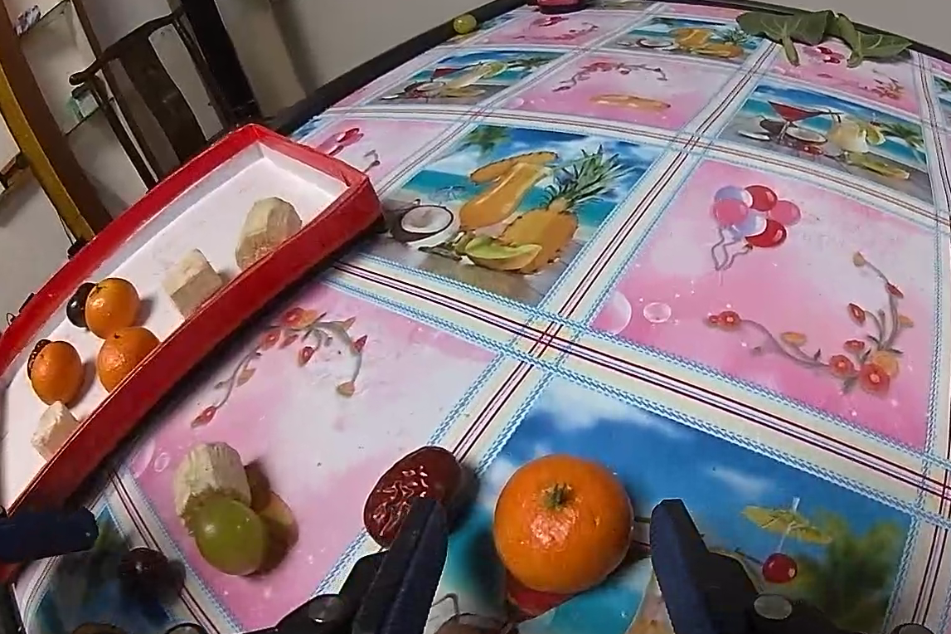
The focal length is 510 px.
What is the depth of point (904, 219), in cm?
19.3
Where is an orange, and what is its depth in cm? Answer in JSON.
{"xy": [561, 524], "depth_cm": 11.1}
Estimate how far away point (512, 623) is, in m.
0.12
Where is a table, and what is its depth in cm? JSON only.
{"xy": [781, 272], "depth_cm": 18.2}
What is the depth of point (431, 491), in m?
0.13
